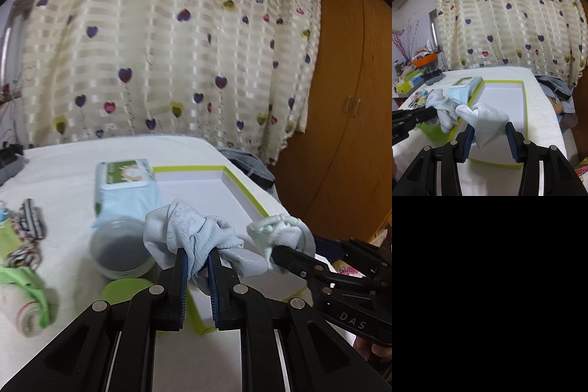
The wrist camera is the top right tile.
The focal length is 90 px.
Camera distance of the white knitted work glove at <490, 119>, in cm? Tell me briefly. -> Maybe 10.2 cm.
Measure the straight-line distance from the white knitted work glove at <490, 119> to the wide white cloth-covered worktop at <539, 96>. Give it in cm. Tell me briefly. -> 25.3 cm
Can you tell how far the wide white cloth-covered worktop at <539, 96> is from the camera, in cm? Tell me briefly. -> About 28.7 cm from the camera.
Estimate the real-world distance between the surface at <514, 176> and the surface at <556, 129>. Give it in cm. Tell me briefly. -> My estimate is 14.9 cm.
Quick check: how far is the surface at <467, 55> from the surface at <412, 92>, in cm? Tell me briefly. -> roughly 53.0 cm
what is distance of the surface at <562, 84> to the camera
Give it in cm. Tell me briefly. -> Somewhere near 53.6 cm.
